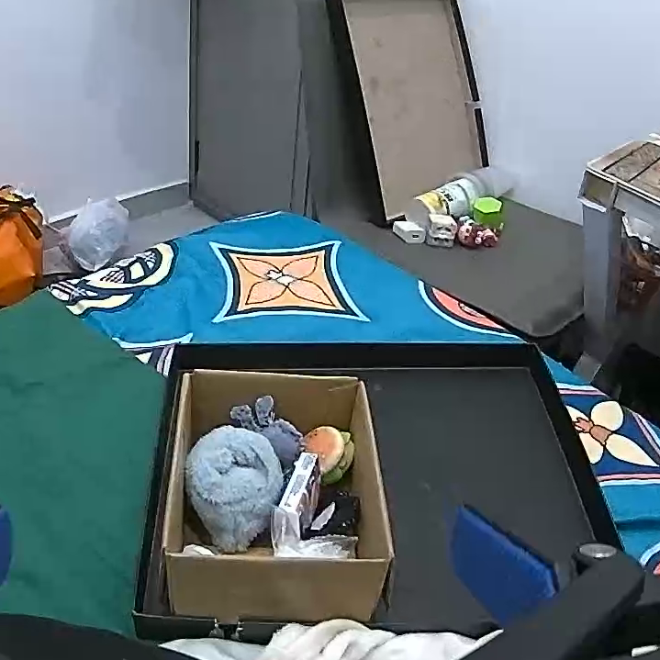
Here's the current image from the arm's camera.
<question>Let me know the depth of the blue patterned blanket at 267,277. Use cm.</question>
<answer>91.5 cm</answer>
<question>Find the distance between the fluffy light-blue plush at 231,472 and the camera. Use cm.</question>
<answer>53.0 cm</answer>
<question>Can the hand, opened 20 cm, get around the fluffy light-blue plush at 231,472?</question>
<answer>yes</answer>
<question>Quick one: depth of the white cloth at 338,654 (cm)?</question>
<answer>41.9 cm</answer>
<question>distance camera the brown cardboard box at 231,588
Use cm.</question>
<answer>44.7 cm</answer>
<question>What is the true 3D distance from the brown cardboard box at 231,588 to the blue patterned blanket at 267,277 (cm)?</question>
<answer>53.6 cm</answer>
